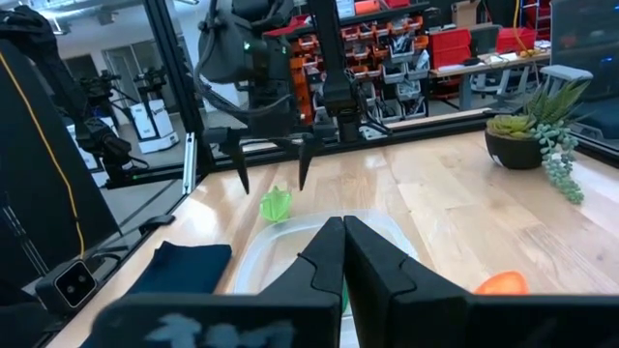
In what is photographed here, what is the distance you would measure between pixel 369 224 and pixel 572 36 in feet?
6.989

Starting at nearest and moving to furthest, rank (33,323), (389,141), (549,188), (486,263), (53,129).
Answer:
(486,263), (33,323), (549,188), (389,141), (53,129)

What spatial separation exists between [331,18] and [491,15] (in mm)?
3697

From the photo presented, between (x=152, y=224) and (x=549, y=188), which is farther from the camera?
(x=152, y=224)

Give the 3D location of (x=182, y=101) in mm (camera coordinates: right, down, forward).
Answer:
(-295, -171, 714)

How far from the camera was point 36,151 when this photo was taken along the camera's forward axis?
205.5 cm

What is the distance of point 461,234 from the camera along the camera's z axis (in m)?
0.372

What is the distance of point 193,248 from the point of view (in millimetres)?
425

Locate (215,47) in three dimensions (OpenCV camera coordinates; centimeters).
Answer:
(-10.5, -14.0, 34.1)

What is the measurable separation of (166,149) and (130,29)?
1.847 m

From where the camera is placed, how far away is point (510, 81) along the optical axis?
9.369ft

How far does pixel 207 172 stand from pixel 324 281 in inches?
29.48

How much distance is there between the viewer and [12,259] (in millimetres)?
1862

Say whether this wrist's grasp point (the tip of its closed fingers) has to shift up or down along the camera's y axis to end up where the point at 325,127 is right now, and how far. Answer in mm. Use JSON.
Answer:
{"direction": "up", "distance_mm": 85}

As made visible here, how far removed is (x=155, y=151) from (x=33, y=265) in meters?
1.970

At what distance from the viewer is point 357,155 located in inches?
27.35

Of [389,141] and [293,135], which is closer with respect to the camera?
[293,135]

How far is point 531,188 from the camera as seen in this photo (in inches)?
17.11

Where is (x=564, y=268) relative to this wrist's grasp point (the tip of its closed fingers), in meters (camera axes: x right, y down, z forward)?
(0.232, 0.070, 0.187)

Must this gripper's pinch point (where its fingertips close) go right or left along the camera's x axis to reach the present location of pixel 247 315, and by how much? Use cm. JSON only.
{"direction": "left", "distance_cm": 1.8}

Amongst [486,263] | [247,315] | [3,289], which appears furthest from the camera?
[3,289]

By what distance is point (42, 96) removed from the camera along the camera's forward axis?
2.119m

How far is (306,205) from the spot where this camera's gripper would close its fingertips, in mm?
413

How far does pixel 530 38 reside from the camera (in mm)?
2135

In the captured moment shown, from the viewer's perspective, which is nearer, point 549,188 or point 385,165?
point 549,188

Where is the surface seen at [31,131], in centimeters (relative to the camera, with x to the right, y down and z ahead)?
(-184.3, -28.7, 203.8)

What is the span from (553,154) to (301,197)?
1.274 ft
